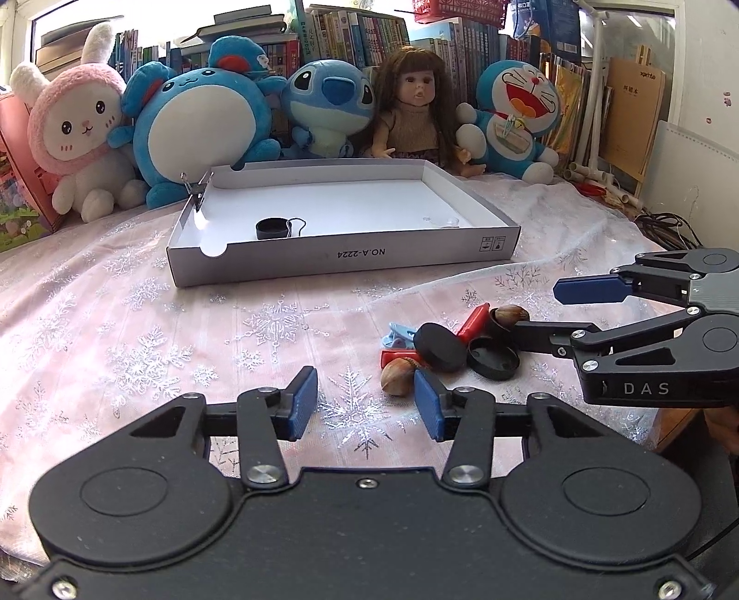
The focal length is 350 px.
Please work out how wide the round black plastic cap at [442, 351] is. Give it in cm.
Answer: 3.3cm.
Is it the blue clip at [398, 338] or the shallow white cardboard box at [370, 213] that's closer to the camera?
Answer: The blue clip.
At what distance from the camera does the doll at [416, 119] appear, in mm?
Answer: 503mm.
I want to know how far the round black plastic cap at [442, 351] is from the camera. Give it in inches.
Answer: 7.3in.
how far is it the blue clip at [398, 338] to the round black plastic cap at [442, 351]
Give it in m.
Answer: 0.026m.
